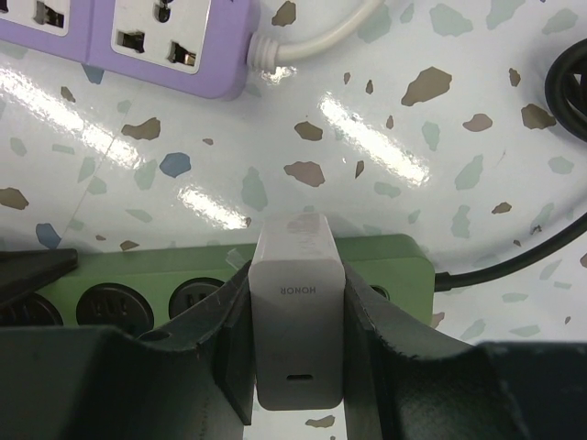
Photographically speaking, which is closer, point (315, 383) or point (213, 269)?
point (315, 383)

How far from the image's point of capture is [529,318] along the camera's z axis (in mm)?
215

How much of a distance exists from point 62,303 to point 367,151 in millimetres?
165

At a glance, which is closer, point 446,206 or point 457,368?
point 457,368

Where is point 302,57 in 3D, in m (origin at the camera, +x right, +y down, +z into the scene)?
(0.001, -0.073, 0.155)

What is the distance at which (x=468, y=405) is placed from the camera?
40 millimetres

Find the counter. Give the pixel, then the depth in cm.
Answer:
(413, 137), 17.8 cm

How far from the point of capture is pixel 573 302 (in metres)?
0.212

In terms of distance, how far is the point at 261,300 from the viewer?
0.109 metres

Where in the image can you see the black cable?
(514, 261)

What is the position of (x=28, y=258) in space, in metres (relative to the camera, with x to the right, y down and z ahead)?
(-0.127, 0.016, 0.167)

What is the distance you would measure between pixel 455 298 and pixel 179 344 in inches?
7.14

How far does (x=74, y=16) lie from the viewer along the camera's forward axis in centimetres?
13.1

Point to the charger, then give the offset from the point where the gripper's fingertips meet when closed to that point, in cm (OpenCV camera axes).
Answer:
[298,312], offset (0.1, 0.8, -4.0)

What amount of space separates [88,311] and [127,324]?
0.063 feet

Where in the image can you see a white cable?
(322,42)

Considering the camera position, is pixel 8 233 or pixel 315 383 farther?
pixel 8 233

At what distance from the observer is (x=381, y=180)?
185mm

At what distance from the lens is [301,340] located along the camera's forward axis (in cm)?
11.2

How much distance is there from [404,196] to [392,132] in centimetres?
3.4

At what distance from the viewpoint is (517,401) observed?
0.032m
